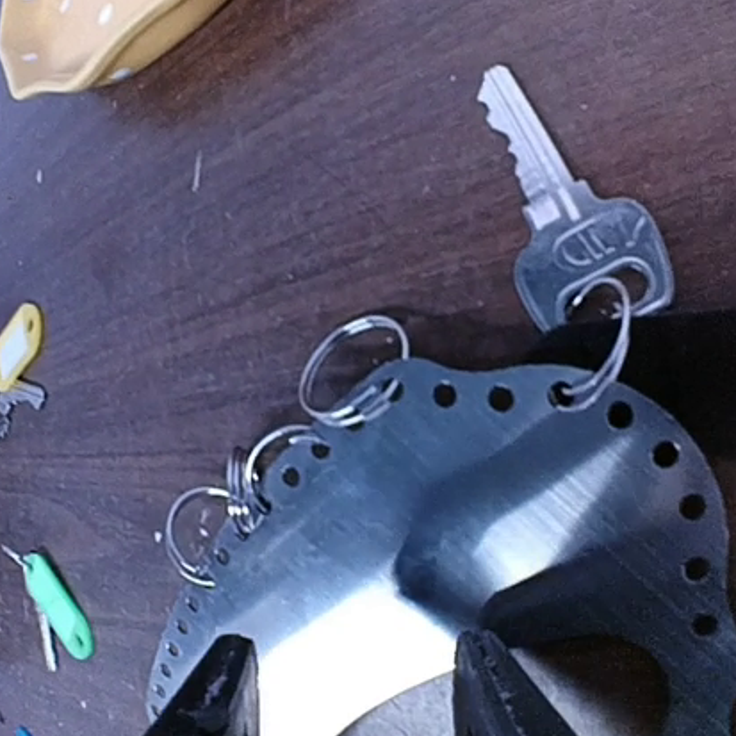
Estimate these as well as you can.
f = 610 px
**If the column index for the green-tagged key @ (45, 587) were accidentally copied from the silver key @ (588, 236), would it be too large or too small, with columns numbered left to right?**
too large

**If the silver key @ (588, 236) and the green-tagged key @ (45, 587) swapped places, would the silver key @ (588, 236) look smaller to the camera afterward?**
yes

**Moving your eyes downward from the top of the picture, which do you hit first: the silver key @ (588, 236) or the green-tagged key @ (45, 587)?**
the silver key

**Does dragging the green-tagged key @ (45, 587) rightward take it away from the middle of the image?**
no

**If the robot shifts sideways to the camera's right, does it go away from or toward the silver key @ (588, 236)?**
toward

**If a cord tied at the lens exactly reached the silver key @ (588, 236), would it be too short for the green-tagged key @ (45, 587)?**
yes

